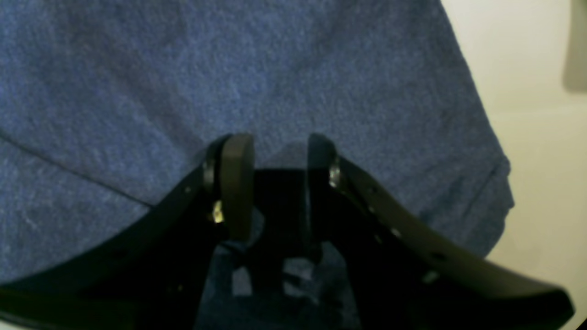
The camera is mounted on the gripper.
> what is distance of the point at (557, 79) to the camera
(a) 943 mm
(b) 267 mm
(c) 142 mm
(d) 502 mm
c
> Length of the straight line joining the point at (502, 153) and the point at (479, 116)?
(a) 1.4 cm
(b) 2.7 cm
b
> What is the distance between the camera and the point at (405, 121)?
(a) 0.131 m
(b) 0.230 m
a
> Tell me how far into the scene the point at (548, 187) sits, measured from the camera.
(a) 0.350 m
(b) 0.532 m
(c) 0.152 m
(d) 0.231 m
c
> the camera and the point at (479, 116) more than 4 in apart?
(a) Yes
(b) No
a
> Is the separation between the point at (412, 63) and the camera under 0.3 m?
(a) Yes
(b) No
a
